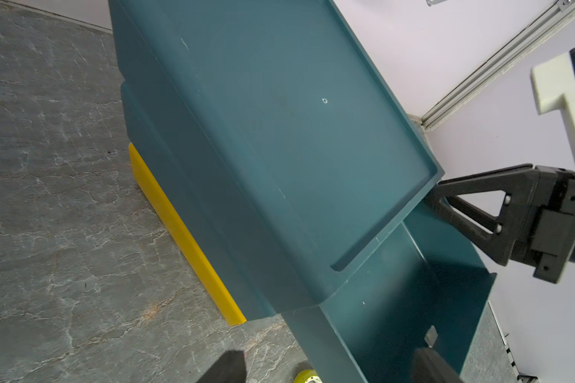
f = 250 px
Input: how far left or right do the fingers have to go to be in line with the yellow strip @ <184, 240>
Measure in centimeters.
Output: 14.4 centimeters left or so.
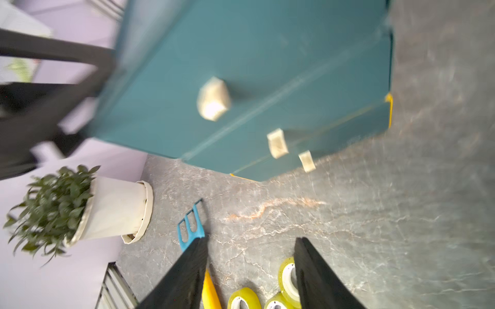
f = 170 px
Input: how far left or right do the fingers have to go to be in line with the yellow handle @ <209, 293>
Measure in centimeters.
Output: 6.2 centimeters left or so.
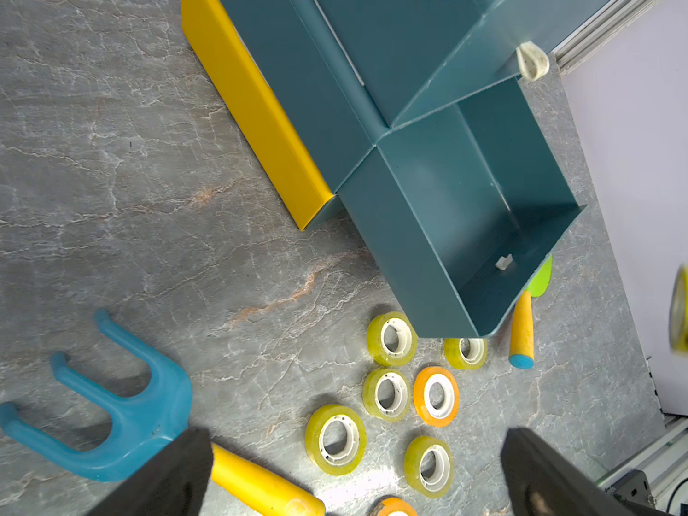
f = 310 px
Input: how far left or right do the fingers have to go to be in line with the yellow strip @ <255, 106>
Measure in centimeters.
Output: 7.5 centimeters left or so.
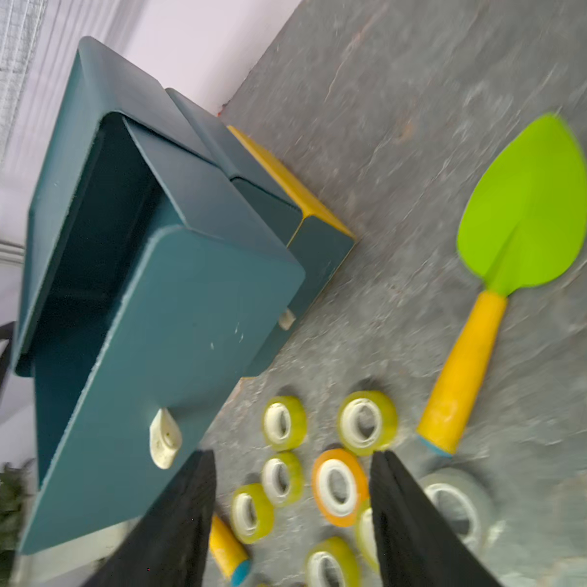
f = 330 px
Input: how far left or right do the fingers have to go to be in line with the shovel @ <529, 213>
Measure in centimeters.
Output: 15.8 centimeters right or so.
